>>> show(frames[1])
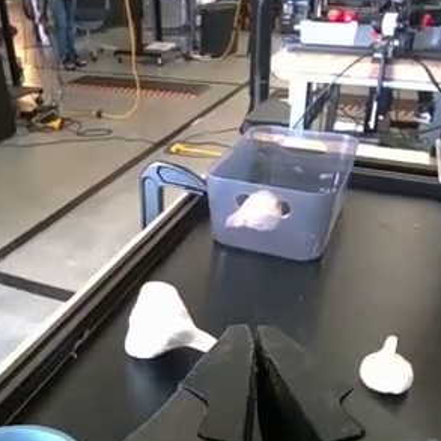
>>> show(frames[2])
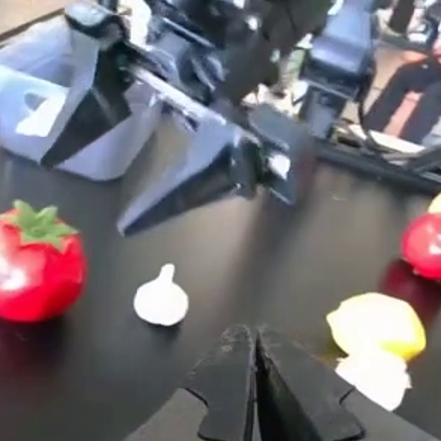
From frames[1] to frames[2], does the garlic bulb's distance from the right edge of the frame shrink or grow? grow
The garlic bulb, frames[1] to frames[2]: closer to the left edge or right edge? left edge
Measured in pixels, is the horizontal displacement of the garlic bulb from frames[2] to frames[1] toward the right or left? right
